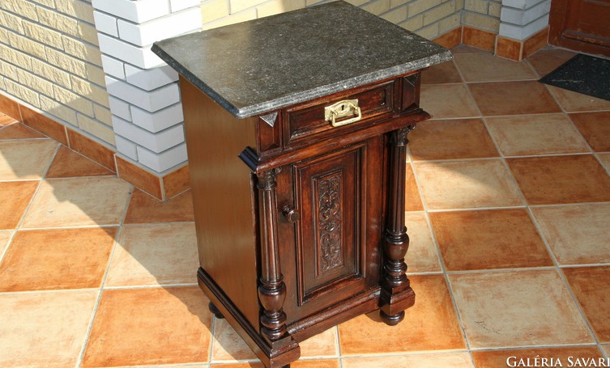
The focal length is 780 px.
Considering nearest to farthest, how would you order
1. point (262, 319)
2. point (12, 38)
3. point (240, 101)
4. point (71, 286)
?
1. point (240, 101)
2. point (262, 319)
3. point (71, 286)
4. point (12, 38)

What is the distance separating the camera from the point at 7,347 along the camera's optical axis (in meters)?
2.53

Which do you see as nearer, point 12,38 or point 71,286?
point 71,286

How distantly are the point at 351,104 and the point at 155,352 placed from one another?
3.42 ft

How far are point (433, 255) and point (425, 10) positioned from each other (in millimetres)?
1795

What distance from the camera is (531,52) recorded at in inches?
174

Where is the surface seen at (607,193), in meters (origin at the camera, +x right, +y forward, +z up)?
(1.25, 3.24, -0.04)

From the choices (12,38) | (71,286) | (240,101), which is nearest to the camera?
(240,101)

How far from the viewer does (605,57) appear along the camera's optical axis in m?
4.34

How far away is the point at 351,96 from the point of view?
210 cm

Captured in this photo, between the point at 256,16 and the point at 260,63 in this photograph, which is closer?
the point at 260,63

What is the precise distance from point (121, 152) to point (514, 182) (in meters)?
1.68

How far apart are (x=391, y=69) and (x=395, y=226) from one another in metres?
0.55

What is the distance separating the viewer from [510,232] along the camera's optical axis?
119 inches

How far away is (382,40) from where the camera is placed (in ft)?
7.45

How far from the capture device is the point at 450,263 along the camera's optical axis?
2.87 m

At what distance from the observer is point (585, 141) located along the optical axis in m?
3.60

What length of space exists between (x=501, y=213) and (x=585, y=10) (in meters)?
1.78

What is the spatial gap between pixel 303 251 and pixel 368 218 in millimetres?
240

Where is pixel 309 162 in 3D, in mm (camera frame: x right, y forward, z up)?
(13, 2156, 60)

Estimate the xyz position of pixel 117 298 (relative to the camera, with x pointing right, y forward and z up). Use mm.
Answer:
(-655, 2739, -403)

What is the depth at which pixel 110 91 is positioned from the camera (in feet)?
10.4
